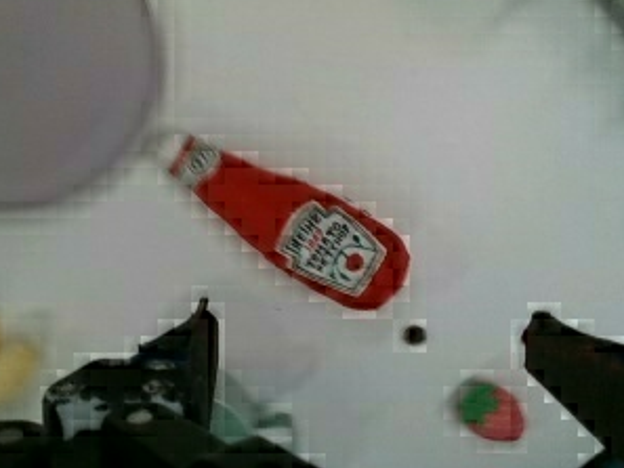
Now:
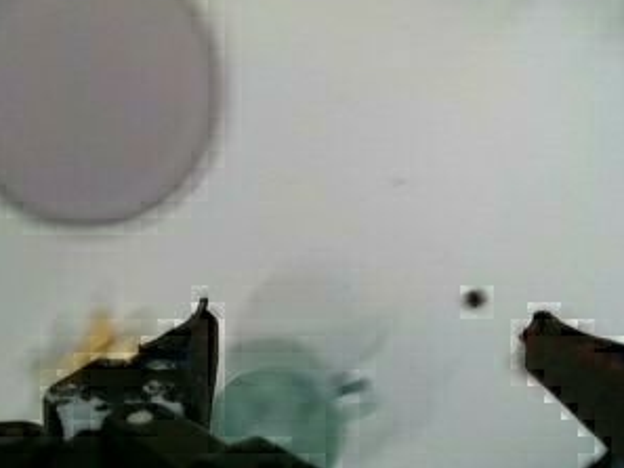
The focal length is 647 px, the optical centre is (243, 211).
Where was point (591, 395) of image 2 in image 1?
on the gripper
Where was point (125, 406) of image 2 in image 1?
on the gripper
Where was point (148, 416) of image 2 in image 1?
on the gripper
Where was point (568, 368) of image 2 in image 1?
on the gripper
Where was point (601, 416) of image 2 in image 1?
on the gripper
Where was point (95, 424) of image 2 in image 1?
on the gripper
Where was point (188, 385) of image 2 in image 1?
on the gripper
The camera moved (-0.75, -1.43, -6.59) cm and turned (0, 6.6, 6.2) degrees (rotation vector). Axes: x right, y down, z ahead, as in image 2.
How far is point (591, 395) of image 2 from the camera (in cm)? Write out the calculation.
In image 1: it moves with the camera, so can't triangulate
Depth ≈ 14.1 cm
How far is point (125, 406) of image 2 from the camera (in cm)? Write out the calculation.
In image 1: it moves with the camera, so can't triangulate
Depth ≈ 10.5 cm
